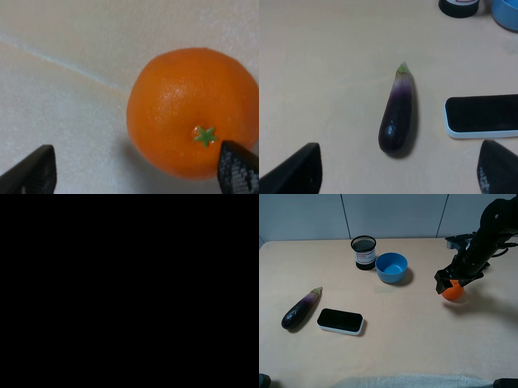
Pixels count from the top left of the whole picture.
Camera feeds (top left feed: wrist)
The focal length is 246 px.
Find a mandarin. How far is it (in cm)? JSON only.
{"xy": [192, 111], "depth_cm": 11.3}
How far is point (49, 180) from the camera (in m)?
0.103
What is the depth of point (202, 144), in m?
0.116
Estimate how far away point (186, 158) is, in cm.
12.0
